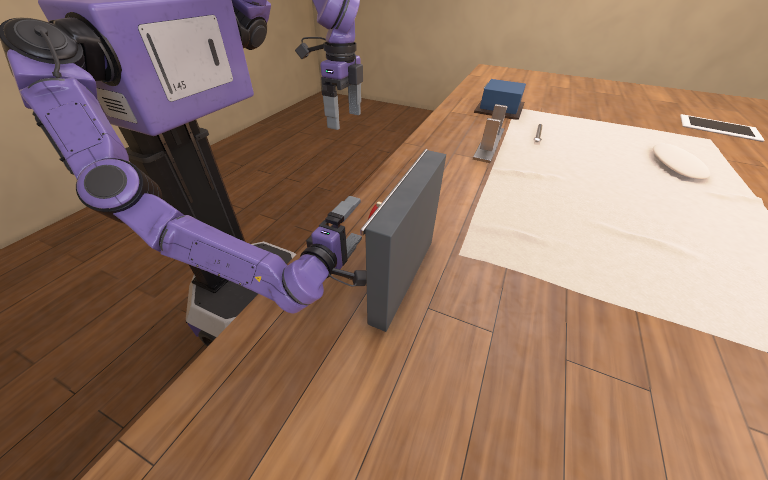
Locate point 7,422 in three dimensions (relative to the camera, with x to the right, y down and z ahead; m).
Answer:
(-1.352, 0.655, 1.119)

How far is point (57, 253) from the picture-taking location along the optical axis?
175.1 centimetres

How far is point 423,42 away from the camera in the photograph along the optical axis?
10.494 feet

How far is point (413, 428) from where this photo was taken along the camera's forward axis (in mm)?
507

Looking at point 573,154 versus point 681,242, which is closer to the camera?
point 681,242

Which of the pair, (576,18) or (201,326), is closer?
(201,326)

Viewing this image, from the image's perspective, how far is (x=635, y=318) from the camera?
0.676 metres

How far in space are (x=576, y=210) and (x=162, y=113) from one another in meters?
1.150

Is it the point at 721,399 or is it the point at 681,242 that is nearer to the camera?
the point at 721,399

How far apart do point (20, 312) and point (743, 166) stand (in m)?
3.177

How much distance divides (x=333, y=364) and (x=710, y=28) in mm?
3595

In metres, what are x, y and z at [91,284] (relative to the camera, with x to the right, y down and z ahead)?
(-1.495, 0.227, 1.593)

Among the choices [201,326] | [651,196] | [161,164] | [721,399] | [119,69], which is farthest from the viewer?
[201,326]

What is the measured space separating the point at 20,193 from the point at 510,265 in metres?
2.602

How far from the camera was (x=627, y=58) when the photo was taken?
2634mm

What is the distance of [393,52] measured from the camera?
3.377 meters

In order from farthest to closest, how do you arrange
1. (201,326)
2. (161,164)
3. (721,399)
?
(201,326) → (161,164) → (721,399)

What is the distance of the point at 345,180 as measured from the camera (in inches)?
94.48

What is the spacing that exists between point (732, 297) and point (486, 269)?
561 millimetres

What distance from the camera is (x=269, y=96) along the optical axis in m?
3.251

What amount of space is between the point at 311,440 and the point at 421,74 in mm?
3631

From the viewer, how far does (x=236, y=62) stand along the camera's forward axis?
33.18 inches

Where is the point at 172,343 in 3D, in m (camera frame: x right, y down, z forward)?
(-0.924, 0.452, 1.361)
